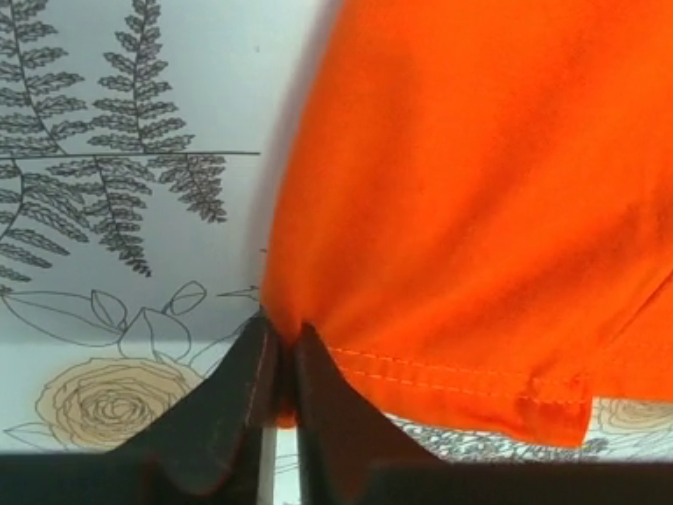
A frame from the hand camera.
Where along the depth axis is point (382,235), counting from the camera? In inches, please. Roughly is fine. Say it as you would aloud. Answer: five inches
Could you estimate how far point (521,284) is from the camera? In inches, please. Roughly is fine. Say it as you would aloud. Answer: six inches
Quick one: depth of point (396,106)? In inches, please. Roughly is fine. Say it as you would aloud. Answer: five inches
